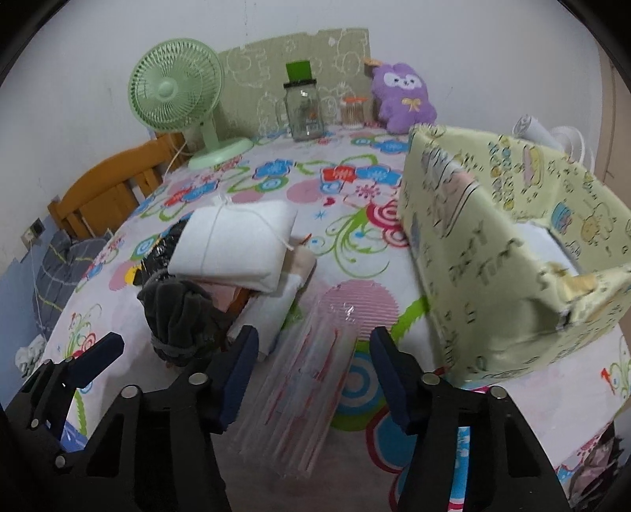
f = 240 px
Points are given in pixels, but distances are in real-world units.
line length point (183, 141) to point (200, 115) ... 26.0 cm
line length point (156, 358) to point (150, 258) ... 8.3 cm
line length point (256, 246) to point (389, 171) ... 24.7 cm
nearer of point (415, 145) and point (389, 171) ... Point (415, 145)
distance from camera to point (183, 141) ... 57.1 cm
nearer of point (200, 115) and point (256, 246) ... Point (256, 246)
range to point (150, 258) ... 17.3 cm
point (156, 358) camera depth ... 15.4 cm
